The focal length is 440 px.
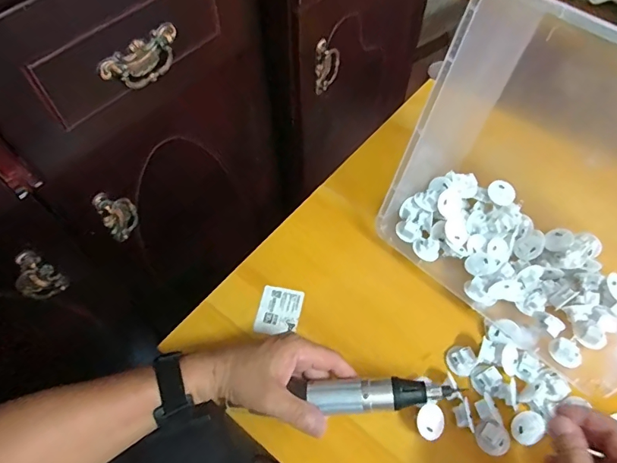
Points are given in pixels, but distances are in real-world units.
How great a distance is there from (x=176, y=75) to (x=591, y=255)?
517 millimetres

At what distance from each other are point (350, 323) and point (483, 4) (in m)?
0.35

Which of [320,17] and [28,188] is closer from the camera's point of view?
[28,188]

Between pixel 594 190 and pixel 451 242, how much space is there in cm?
16.9

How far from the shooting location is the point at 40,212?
0.48 meters

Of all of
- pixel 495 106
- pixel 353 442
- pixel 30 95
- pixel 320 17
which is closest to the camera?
pixel 30 95

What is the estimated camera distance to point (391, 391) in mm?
419

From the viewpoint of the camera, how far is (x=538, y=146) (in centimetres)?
52.7

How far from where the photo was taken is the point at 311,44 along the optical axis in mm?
622

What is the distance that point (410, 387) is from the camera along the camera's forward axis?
41.9cm

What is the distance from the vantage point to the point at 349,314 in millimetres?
531

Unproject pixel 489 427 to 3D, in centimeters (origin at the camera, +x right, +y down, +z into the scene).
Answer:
(18.1, 19.6, 44.0)

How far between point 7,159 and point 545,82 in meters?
0.56

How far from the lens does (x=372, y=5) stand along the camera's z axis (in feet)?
2.13

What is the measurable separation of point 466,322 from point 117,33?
0.47 m

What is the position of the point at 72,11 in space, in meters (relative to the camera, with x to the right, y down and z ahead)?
(-0.197, -0.184, 0.376)

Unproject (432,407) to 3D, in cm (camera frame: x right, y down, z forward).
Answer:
(12.6, 17.8, 44.9)

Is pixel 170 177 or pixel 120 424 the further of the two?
pixel 170 177

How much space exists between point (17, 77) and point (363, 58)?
494 millimetres

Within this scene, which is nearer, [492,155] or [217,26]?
[217,26]

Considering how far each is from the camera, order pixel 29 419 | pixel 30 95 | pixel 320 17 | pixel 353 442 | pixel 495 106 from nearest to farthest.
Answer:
pixel 29 419 → pixel 30 95 → pixel 353 442 → pixel 495 106 → pixel 320 17

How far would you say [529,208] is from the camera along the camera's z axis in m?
0.55

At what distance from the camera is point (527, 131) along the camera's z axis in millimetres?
525
